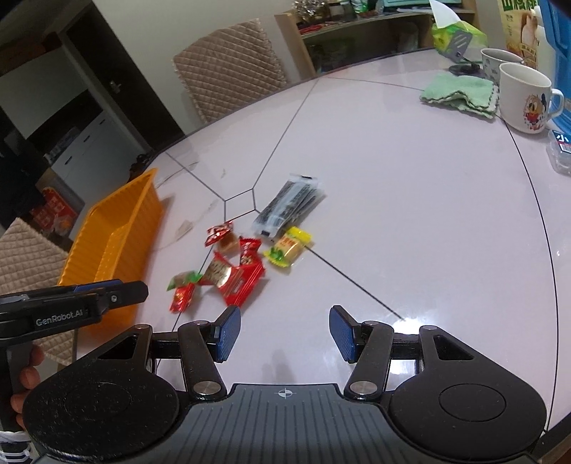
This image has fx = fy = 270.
[request] From the camera's point of view, which is nearer: pixel (393, 235) or pixel (259, 381)?
[reply] Going with pixel (259, 381).
[request] I need to know which is nearer the camera, pixel (192, 317) or pixel (166, 39).
[reply] It's pixel (192, 317).
[request] Where along the depth axis is pixel (159, 354), counting from the camera?
[reply] Approximately 8.3 cm.
[request] How far apart, point to point, are pixel (438, 381) and pixel (393, 235)?
[reply] I get 20.3 cm.
[request] is pixel (438, 381) closer than 3 cm to the camera
[reply] no
[request] Pixel (215, 211) — depth?
[reply] That's 36.8 cm.
